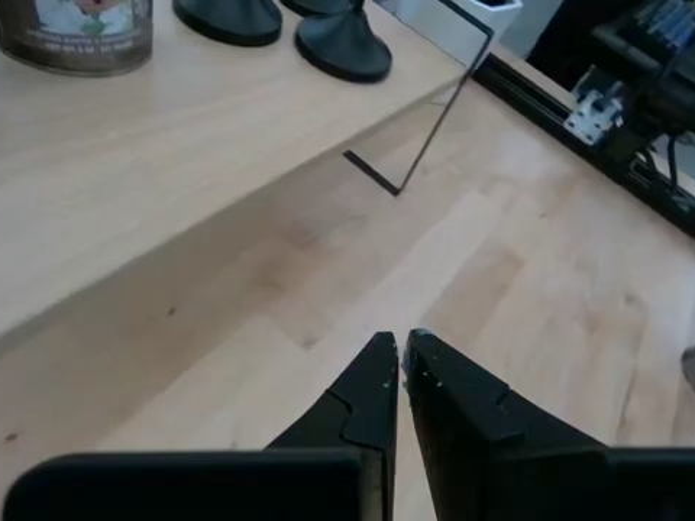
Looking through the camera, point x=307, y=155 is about 0.242 meters away.
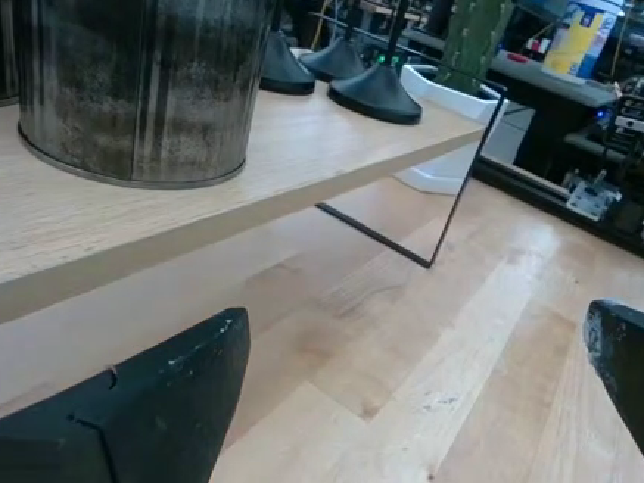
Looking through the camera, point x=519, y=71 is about 1.008 meters away.
